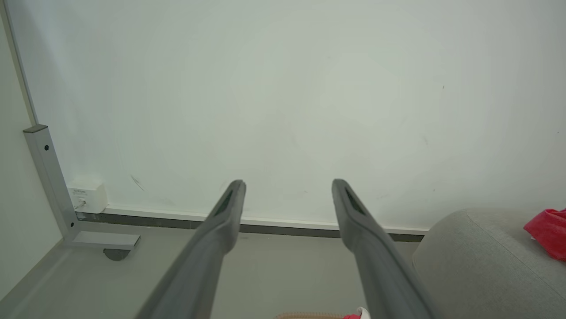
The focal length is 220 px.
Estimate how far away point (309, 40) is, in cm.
53.6
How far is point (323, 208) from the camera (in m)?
0.788
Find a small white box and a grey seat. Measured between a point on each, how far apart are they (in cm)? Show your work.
Small white box: pixel (87, 191), depth ~ 62.0 cm
Grey seat: pixel (492, 277), depth ~ 42.8 cm
Difference in the image plane ~ 103.9 cm
Depth difference = 62.0 - 42.8 = 19.2 cm
Distance = sqrt(difference in the image plane**2 + depth difference**2) = sqrt(103.9**2 + 19.2**2) = 105.7 cm
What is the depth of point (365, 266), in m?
0.072
